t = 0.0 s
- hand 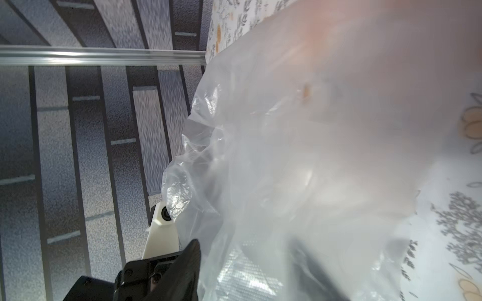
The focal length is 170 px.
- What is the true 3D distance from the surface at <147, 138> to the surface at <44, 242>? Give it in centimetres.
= 37.1
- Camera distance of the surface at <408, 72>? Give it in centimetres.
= 11.2
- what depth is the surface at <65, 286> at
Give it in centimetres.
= 46.0
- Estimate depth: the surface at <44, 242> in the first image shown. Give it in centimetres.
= 46.1
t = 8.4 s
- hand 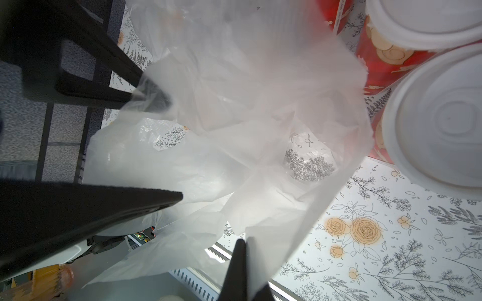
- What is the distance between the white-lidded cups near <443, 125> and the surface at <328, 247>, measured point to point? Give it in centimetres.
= 25.0
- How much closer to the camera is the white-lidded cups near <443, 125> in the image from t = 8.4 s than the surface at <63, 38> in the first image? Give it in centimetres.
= 41.2
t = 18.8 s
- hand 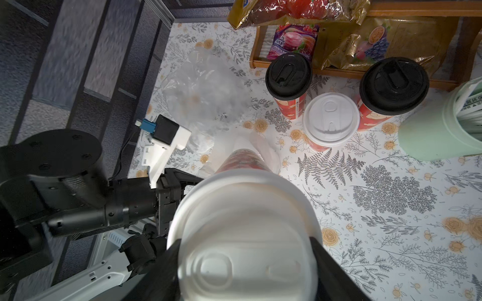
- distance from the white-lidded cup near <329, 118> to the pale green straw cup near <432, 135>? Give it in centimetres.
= 20.1
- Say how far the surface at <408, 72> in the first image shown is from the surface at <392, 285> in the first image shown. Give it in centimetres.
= 15.9
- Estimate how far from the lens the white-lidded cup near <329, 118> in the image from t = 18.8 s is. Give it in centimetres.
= 28.4
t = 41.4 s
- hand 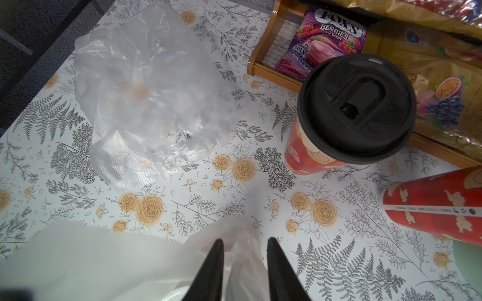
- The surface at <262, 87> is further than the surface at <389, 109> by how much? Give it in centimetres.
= 21.6
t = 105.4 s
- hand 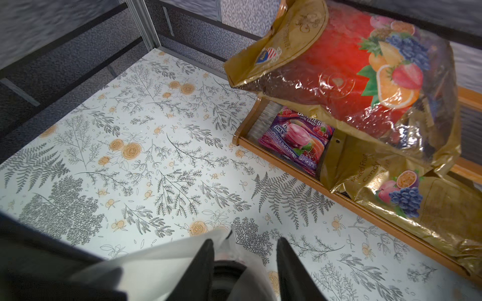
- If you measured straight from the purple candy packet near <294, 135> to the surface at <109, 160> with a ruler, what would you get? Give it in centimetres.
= 39.2
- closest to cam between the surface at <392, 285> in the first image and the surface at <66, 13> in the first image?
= surface at <392, 285> in the first image
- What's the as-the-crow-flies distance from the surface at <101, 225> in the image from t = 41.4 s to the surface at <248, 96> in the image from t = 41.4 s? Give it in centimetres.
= 33.6
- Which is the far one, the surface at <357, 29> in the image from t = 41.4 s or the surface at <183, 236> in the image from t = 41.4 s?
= surface at <357, 29> in the image from t = 41.4 s
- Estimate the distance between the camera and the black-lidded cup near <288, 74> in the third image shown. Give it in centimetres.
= 31.5
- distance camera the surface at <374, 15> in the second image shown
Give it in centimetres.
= 12.6
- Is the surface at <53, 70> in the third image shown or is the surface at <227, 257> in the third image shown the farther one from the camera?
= surface at <53, 70> in the third image shown
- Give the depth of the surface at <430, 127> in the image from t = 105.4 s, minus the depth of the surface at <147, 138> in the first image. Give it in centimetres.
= -41.3
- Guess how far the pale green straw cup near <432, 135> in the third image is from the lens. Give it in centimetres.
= 30.6
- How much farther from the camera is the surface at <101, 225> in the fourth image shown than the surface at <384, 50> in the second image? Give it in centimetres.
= 13.9
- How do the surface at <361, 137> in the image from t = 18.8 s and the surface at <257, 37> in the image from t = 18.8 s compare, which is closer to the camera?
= surface at <361, 137> in the image from t = 18.8 s
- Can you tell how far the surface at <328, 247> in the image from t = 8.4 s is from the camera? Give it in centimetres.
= 28.6
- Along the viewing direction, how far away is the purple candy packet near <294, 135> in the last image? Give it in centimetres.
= 34.9
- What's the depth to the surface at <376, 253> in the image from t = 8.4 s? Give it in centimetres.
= 26.2
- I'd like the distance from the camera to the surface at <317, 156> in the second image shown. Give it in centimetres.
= 29.2
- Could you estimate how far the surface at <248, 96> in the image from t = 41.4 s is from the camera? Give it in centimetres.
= 33.5
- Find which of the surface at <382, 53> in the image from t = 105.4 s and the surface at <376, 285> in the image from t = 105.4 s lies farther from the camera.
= surface at <376, 285> in the image from t = 105.4 s
